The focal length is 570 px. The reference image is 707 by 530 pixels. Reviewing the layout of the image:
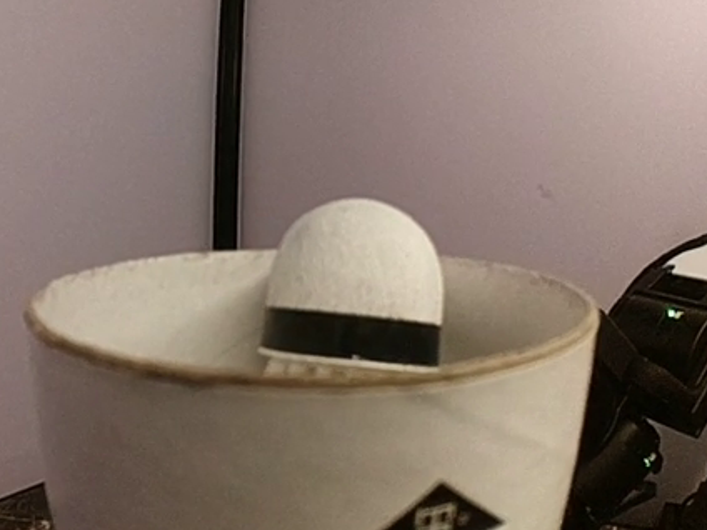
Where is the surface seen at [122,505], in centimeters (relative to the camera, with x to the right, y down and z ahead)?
(-2.5, 2.7, 5.6)

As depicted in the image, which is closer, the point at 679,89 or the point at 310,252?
the point at 310,252

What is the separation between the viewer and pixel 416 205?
782 mm

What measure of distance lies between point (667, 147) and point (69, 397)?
0.705 m

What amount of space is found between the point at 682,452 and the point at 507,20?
1.979ft

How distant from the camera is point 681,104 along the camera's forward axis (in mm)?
594

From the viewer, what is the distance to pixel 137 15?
72.4 centimetres

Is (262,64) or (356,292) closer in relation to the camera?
(356,292)

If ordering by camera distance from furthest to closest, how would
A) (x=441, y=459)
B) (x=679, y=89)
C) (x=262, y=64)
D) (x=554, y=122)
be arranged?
(x=262, y=64)
(x=554, y=122)
(x=679, y=89)
(x=441, y=459)

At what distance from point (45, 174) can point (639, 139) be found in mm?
731

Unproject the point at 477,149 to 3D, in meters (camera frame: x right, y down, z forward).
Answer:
(0.164, -0.149, 0.729)

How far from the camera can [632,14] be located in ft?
1.981

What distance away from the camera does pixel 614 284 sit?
662 mm

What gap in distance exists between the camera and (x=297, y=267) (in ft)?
0.268

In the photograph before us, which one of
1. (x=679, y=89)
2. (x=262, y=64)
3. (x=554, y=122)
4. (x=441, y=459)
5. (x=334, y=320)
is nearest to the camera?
(x=441, y=459)

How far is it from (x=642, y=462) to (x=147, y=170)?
0.731 meters

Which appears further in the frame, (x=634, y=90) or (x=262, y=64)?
(x=262, y=64)

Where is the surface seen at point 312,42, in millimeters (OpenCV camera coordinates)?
(-59, -340, 829)

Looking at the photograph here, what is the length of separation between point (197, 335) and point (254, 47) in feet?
2.896

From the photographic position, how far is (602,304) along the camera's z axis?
672 mm

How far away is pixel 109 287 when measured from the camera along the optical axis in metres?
0.081

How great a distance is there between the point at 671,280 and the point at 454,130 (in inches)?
18.54

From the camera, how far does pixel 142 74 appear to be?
751mm
